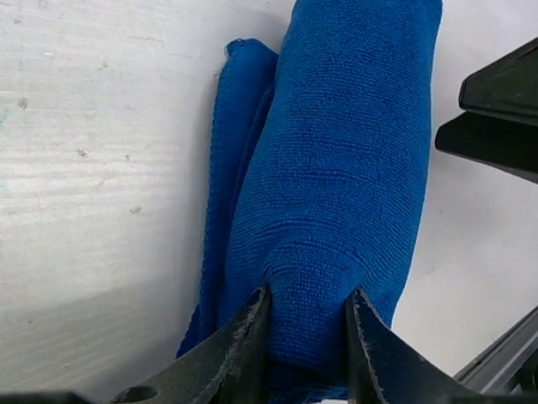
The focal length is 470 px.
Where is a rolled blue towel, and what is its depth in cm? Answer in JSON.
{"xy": [342, 144], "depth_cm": 14.7}
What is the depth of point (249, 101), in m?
0.183
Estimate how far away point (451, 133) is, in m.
0.236
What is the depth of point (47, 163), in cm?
13.8
